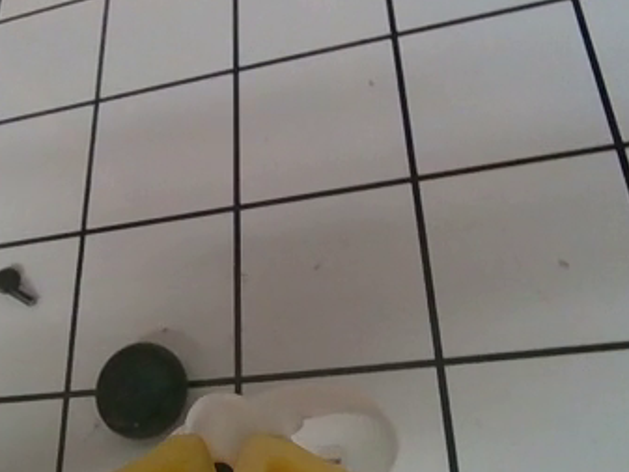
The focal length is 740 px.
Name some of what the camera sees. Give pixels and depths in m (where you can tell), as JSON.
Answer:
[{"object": "black earbud", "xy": [15, 284], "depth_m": 0.427}, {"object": "case lid", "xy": [346, 441]}]

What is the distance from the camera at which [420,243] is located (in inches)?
15.27

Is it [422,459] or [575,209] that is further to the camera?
[575,209]

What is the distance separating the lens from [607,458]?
328 millimetres

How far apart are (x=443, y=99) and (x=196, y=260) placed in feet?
0.538

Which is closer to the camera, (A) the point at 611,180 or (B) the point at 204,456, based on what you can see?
(B) the point at 204,456

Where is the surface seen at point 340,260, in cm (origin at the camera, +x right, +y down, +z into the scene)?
(1.3, 1.2, 39.4)

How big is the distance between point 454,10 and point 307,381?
0.235 metres

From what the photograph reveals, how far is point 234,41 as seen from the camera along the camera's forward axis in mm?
476

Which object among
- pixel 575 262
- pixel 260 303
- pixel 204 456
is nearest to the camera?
pixel 204 456

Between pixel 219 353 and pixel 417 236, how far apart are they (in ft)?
0.391

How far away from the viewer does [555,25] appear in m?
0.425

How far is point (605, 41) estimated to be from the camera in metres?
0.414

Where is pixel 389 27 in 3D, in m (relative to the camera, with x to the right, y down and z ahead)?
(0.044, -0.126, 0.451)

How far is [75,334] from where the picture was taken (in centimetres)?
41.0

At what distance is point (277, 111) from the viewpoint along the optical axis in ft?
1.459

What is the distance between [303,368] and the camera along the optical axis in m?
0.373
